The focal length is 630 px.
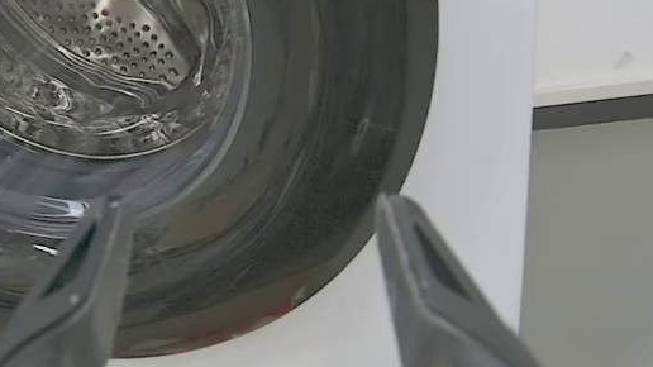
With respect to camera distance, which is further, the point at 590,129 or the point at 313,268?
the point at 590,129

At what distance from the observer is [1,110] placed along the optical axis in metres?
0.42

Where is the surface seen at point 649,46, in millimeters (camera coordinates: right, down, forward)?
(483, -209, 1005)

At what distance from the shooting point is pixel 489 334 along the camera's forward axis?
0.09m

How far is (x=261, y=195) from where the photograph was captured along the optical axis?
389 mm

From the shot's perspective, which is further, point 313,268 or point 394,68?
point 313,268

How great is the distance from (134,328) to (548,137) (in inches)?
32.32

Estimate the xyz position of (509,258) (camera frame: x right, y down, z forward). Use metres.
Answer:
(0.125, 0.052, 0.455)

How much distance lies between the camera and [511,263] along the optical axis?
458mm

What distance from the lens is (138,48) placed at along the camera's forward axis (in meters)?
0.41

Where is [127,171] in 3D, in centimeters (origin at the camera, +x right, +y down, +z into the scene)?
(-14.5, -1.0, 43.9)

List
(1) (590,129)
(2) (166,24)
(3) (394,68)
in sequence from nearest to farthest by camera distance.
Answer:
1. (3) (394,68)
2. (2) (166,24)
3. (1) (590,129)

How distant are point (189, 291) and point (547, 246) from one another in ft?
1.88

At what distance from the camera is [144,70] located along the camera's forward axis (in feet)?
1.36

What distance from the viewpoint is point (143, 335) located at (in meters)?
0.45

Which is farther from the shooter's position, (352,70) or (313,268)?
(313,268)

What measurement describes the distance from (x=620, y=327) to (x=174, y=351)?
518mm

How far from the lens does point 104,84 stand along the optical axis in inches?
16.51

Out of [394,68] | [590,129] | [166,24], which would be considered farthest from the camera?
[590,129]

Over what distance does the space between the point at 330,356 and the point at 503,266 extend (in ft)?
0.52

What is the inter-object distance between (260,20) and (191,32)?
0.248 feet

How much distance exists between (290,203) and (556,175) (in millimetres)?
697

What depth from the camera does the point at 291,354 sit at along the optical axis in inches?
20.55
